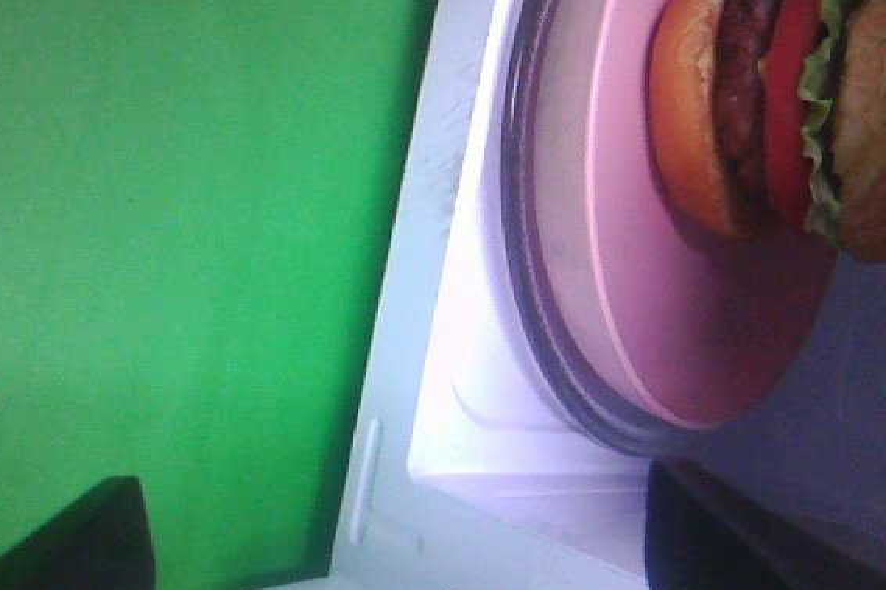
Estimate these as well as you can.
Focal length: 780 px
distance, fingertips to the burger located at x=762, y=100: 19.7 cm.
